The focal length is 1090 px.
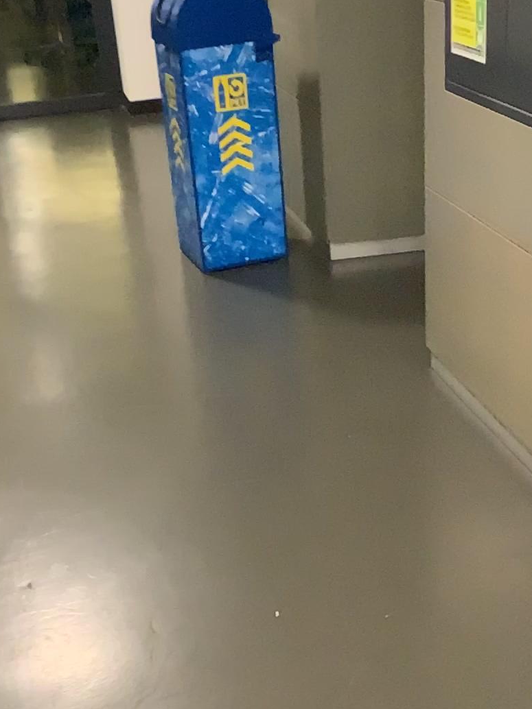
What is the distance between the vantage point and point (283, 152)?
15.1ft

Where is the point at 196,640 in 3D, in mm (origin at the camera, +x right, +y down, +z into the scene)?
(-144, 595, 2246)

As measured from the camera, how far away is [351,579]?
7.87 ft

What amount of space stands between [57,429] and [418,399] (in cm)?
105

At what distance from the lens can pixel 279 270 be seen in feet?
14.2

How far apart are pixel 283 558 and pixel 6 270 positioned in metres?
2.51

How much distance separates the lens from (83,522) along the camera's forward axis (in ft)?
8.86

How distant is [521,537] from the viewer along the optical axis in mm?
2490

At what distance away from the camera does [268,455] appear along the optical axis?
294 centimetres

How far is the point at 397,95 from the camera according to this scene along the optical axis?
4.07 metres

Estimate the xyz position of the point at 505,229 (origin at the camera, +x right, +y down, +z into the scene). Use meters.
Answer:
(0.58, -0.30, 2.65)

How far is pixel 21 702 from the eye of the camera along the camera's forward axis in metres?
2.10

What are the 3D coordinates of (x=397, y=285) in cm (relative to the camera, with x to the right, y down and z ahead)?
(50, -26, 412)

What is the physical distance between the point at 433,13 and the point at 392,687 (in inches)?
75.2

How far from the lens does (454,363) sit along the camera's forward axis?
3.21 meters
